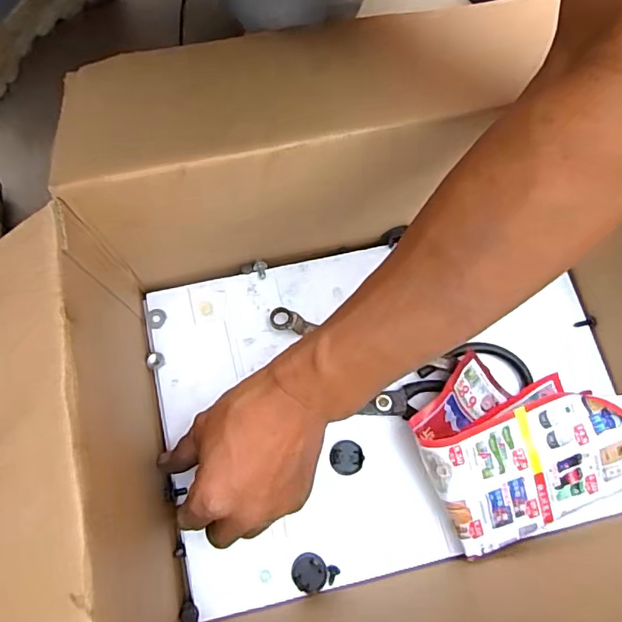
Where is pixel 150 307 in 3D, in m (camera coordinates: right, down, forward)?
(-0.141, -0.003, 0.432)

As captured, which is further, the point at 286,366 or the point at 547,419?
the point at 547,419

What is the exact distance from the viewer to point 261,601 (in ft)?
1.26

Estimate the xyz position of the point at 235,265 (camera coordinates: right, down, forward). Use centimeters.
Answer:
(-6.8, -4.1, 44.1)

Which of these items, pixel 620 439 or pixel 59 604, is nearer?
pixel 59 604

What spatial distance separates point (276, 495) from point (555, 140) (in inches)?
10.04

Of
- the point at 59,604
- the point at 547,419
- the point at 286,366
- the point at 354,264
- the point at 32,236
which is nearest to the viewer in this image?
the point at 59,604

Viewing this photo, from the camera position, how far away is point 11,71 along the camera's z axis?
505mm

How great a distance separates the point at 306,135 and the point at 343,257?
186 millimetres

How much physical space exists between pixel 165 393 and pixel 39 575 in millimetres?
192

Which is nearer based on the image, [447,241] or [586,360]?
[447,241]

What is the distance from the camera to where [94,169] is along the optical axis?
27.4 centimetres

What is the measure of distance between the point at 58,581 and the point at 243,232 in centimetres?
24.1

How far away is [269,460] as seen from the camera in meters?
0.32

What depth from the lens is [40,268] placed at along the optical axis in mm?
258

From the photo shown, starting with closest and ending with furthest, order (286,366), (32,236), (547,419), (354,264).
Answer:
(32,236), (286,366), (547,419), (354,264)

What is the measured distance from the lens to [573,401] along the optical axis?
0.38m

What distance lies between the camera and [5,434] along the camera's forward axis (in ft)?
0.84

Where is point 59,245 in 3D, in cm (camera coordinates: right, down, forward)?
(-13.5, -3.5, 26.2)

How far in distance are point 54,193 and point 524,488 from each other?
0.37 m

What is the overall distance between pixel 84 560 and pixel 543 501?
0.32m

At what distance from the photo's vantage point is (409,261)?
277mm

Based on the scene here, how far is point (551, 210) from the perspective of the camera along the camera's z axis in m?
0.23
